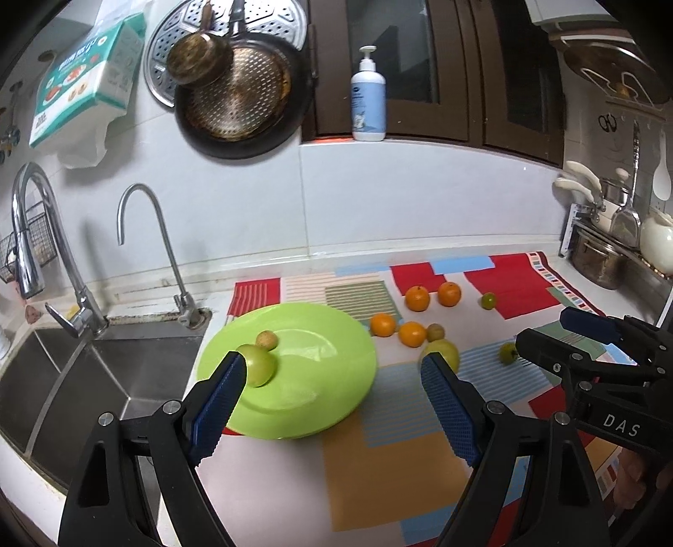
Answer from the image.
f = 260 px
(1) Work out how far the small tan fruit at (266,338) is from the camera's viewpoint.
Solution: Approximately 31.9 centimetres.
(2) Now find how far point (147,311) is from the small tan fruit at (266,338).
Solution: Approximately 32.2 centimetres.
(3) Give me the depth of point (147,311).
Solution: Approximately 43.3 centimetres.
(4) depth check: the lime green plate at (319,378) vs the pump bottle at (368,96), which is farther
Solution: The pump bottle.
